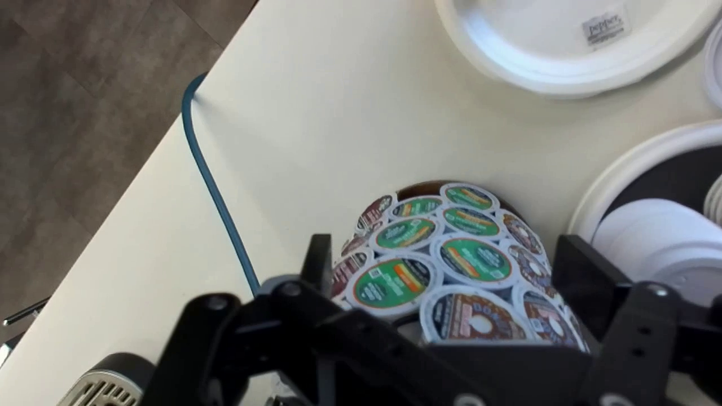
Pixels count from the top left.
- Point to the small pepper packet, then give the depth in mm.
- (607, 26), 333 millimeters
